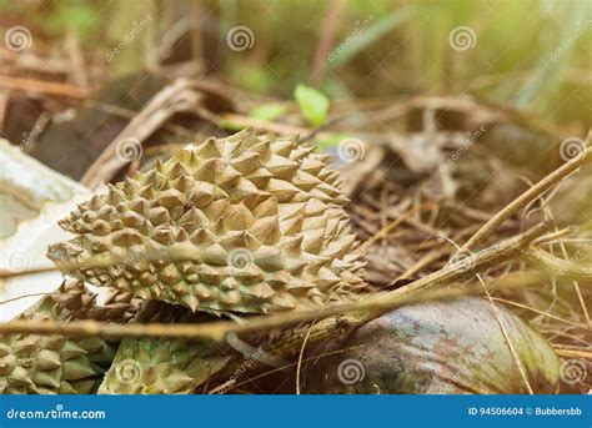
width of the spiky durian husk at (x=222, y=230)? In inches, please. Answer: 4.2 in
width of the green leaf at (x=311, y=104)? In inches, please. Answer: 1.0 in
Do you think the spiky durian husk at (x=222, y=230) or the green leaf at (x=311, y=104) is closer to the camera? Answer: The spiky durian husk
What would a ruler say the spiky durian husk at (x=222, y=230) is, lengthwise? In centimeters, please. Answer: 18.6 cm
